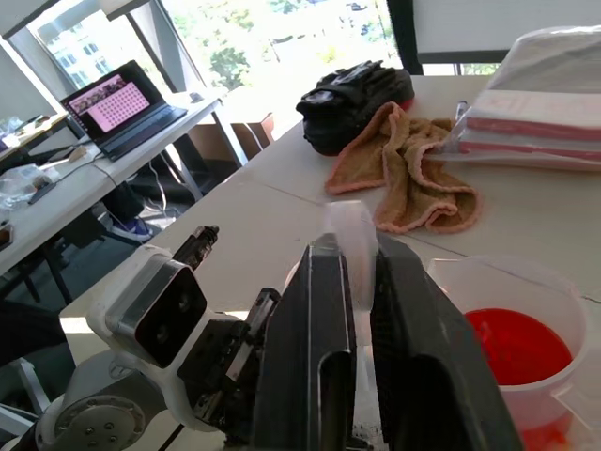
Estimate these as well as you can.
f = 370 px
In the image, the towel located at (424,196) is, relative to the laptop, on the right.
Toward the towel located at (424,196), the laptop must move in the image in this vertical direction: down.
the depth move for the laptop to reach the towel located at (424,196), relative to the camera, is closer
